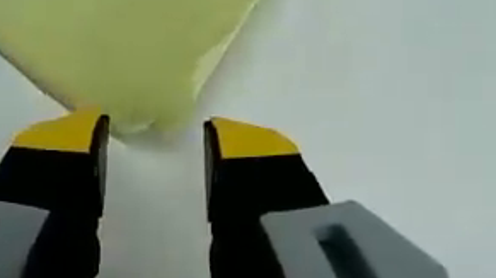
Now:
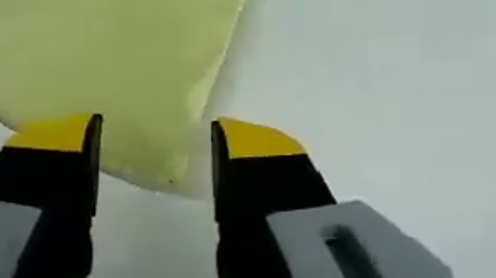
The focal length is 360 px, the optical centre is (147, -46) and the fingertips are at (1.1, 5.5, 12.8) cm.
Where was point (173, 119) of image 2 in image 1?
[175, 89]
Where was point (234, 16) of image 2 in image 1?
[248, 8]
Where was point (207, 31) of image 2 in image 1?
[218, 16]
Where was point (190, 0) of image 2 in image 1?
out of view
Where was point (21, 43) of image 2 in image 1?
out of view
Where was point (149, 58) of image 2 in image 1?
[161, 25]
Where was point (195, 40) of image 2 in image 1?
[206, 21]
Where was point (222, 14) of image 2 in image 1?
[236, 4]
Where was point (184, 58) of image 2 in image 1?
[193, 36]
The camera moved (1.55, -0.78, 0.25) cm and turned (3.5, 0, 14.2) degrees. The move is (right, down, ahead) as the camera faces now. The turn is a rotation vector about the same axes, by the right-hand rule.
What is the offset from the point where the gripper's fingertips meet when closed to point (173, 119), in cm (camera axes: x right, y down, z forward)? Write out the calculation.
In image 1: (175, 89)
Lens distortion: noticeable, but triangulation still works here
With the camera's turn undone = (175, 89) rotated by (-3.5, 0, -14.2) degrees = (211, 103)
Parallax in x = 211 - 173 = 38 px
Pixels from centre = 211 - 147 = 64 px
Depth = (focal length × move right - pixels from centre × move ahead) / parallax = (360 × 1.55 - 64 × 0.25) / 38 = (558 - 16) / 38 = 542 / 38 = 14.3 cm
Right of the camera ≈ 1.1 cm
Down from the camera ≈ 7.1 cm
Offset = (right, down, depth) - fingertips = (1.1, 7.1, 14.3) - (1.1, 5.5, 12.8) = (0.0, 1.6, 1.5) cm
Between the fingers? no
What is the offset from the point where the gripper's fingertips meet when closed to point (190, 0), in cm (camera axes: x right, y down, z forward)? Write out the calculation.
In image 1: out of view, so can't triangulate
Estimated depth ≈ 18.2 cm
Right of the camera = (x - centre x) × depth / focal length = (190 - 147) × 18.2 / 360 = 2.2 cm
Down from the camera = (y - centre y) × depth / focal length = (0 - (-46)) × 18.2 / 360 = 2.3 cm
Offset = (right, down, depth) - fingertips = (2.2, 2.3, 18.2) - (1.1, 5.5, 12.8) = (1.1, -3.2, 5.4) cm
Between the fingers? no
